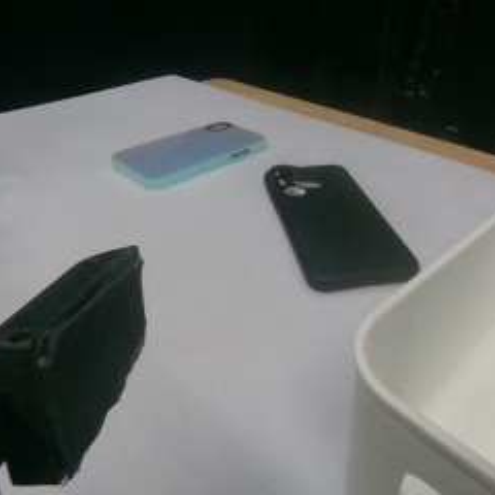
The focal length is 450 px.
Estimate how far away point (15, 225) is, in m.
0.338
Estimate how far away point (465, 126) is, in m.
1.896
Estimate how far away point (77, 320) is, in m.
0.067
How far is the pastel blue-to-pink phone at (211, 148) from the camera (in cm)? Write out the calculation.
True span ≈ 14.7 cm
Opposite edges: (124, 174), (261, 134)
Span in the image = √((261 − 124)² + (174 − 134)²) = 143 px
Distance = focal length × true span / span in the image = 450 × 14.7 / 143 = 46.3 cm
